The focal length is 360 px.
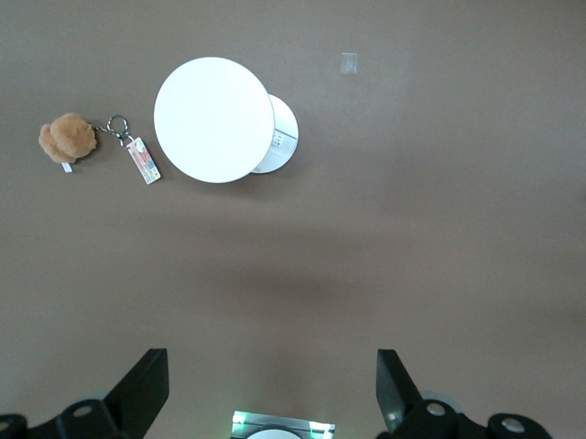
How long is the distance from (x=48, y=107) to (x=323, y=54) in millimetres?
431

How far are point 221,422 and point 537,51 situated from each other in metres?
0.836

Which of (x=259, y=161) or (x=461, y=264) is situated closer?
(x=259, y=161)

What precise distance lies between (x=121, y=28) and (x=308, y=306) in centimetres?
52.9

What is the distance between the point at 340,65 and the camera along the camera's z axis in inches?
21.11

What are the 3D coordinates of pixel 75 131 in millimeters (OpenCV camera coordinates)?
(-324, -136, 517)

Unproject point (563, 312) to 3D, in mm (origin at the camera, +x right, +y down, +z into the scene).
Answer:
(483, 161, 635)

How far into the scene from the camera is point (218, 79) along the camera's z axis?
0.332 meters

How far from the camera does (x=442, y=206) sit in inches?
23.13

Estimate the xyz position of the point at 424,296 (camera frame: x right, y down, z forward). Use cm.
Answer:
(22.7, 12.9, 62.4)

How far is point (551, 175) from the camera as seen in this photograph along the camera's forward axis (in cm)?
57.8

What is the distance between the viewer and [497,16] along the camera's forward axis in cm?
52.2

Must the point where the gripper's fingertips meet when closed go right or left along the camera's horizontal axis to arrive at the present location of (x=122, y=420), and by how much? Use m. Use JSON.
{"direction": "left", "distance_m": 0.046}

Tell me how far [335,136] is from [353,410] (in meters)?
0.511

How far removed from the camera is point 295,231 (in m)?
0.595

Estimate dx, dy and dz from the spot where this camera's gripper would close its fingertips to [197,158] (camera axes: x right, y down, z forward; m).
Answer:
(-0.087, -0.126, 0.185)

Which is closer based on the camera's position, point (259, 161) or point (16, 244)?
point (259, 161)

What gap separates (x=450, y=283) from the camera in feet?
2.030

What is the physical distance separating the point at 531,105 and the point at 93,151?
69.5 centimetres

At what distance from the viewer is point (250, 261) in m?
0.606

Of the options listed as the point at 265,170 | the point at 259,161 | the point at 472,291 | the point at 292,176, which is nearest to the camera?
the point at 259,161

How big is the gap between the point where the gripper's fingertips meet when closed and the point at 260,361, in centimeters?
52.5

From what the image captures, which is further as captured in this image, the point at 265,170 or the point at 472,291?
the point at 472,291

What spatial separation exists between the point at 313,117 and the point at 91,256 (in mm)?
439

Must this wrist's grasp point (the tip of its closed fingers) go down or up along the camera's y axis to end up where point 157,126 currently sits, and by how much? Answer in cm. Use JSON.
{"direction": "up", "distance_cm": 15.6}

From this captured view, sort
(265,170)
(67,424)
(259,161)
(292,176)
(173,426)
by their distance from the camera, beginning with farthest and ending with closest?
(173,426)
(292,176)
(265,170)
(259,161)
(67,424)

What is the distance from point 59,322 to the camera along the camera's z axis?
62.7cm
